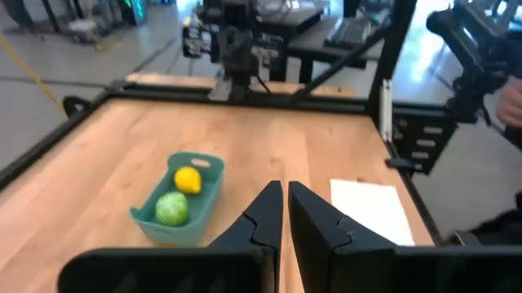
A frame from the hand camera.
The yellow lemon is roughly 0.045 m across.
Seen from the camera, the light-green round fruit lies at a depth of 0.389 m.
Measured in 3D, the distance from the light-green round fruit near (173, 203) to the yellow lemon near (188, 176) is 0.062 m.
